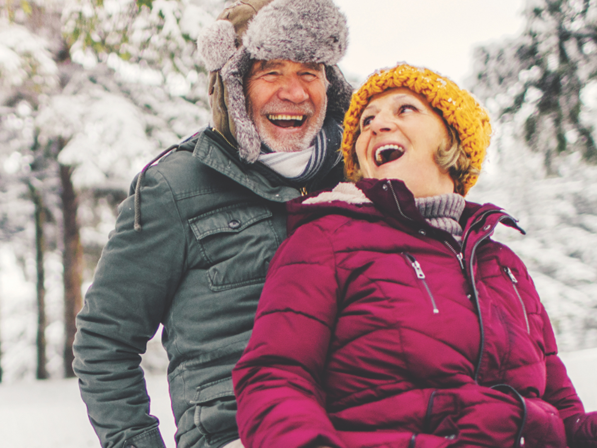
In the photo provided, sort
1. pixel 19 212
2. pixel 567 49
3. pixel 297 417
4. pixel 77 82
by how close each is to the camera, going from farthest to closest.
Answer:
pixel 19 212, pixel 77 82, pixel 567 49, pixel 297 417

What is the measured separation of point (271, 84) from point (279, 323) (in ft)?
4.70

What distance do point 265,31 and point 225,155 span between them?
63cm

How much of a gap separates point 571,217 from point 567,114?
5.33 metres

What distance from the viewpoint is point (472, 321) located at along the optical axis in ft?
4.88

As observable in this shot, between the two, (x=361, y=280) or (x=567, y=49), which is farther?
(x=567, y=49)

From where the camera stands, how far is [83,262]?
34.0 feet

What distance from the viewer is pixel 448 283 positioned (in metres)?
1.54

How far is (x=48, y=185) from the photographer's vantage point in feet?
31.1

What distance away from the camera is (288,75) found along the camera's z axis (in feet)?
7.99

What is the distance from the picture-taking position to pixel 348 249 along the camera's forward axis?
1540 mm

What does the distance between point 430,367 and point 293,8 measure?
1736 mm

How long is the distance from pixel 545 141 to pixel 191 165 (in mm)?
5647

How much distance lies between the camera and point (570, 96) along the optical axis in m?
5.86

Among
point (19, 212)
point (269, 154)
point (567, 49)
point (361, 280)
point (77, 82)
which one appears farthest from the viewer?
point (19, 212)

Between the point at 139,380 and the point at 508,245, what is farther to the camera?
the point at 508,245

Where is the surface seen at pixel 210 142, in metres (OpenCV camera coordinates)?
(-0.39, -0.36, 2.16)

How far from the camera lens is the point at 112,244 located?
199cm

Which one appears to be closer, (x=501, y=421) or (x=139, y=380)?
(x=501, y=421)

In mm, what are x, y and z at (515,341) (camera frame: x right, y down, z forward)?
(675, 364, 1528)

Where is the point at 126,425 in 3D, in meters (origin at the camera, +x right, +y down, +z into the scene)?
(-0.69, 0.81, 1.99)

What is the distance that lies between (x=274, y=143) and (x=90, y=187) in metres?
7.08

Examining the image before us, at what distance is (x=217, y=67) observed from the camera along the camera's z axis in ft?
7.83
